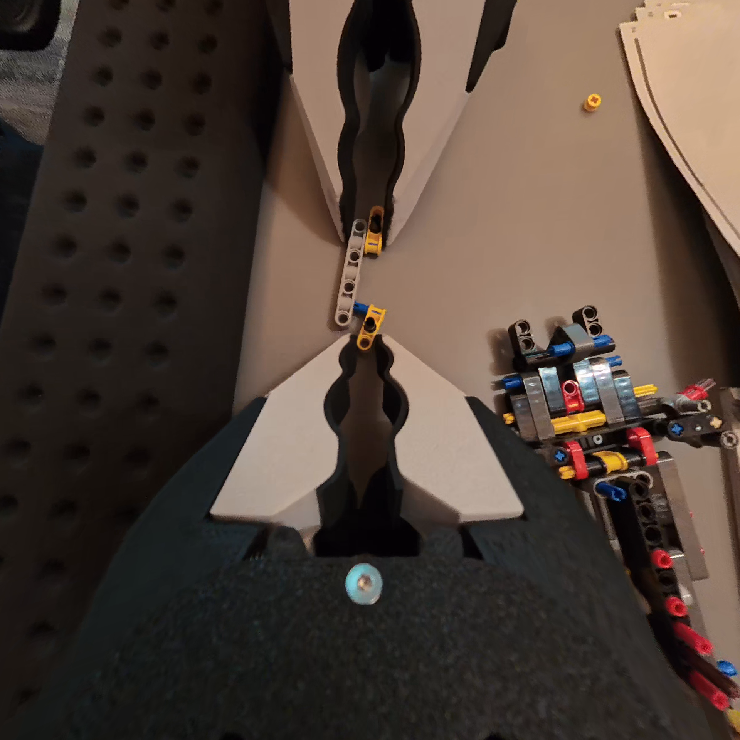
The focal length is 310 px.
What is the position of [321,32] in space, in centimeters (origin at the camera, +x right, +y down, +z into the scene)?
(-1.7, -11.9, 11.0)

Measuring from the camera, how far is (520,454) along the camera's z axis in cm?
7.6

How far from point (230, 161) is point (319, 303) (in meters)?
0.076

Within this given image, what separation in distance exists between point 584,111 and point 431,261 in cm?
12.7

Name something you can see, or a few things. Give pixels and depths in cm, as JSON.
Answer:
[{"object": "lego model", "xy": [600, 433], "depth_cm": 13.3}, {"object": "paper sheets", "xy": [688, 120], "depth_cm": 17.2}]

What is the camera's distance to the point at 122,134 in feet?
0.466

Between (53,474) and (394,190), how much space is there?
18.1 cm

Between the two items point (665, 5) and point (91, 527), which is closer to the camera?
point (91, 527)

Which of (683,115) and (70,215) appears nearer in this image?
(70,215)

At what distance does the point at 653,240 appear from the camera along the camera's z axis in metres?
0.166

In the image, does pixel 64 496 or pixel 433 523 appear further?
pixel 64 496

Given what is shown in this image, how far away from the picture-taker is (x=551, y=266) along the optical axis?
16.3cm

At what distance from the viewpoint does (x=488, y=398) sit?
0.153 meters

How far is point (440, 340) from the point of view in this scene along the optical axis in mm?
156

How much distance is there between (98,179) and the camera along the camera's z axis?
5.48 inches

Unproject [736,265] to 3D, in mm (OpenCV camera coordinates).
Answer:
(175, -50, 148)

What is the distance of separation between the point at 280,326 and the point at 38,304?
9.9cm

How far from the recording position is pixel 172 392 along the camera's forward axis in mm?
128
